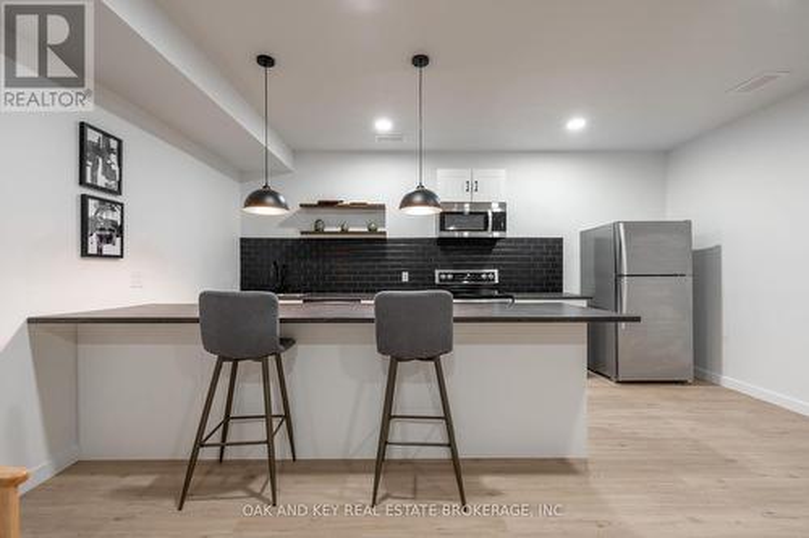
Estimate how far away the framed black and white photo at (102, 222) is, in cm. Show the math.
Edges: (102, 197), (102, 258)
Actual size ≈ 37.2 cm
Apparent size = 258 − 197 = 61 px
Focal length ≈ 410 px
Depth = focal length × actual size ÷ apparent size = 410 × 37.2 ÷ 61 = 250.0 cm
